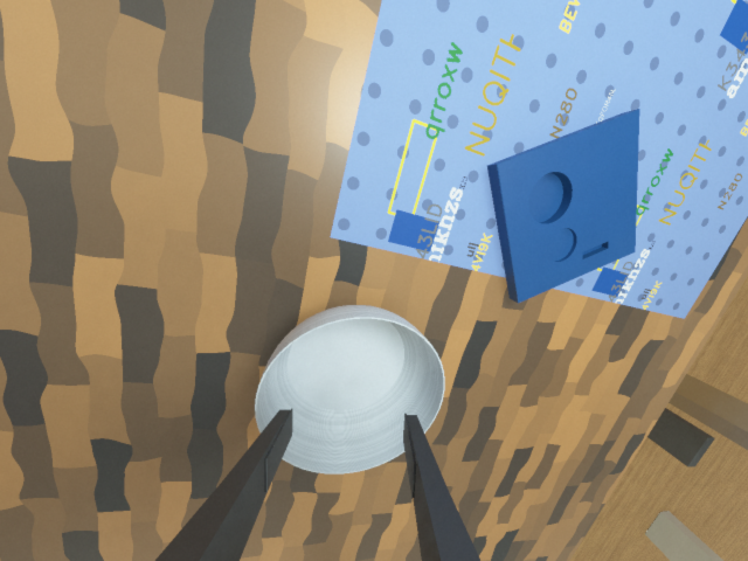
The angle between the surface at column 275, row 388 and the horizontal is 66°.
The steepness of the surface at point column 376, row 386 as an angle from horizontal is 0°.
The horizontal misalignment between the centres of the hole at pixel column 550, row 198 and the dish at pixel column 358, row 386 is 22 cm.
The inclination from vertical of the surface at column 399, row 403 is 26°.
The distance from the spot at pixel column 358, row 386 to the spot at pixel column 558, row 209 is 23 cm.
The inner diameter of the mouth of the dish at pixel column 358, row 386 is 13 cm.
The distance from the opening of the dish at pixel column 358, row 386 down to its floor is 5 cm.
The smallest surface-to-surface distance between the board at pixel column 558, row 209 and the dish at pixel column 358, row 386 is 10 cm.
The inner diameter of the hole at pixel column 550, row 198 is 4 cm.
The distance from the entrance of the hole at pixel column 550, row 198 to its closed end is 1 cm.
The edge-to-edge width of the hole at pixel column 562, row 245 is 3 cm.
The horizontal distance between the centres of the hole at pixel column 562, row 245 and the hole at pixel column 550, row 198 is 4 cm.
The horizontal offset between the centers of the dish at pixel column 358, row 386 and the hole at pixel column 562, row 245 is 21 cm.
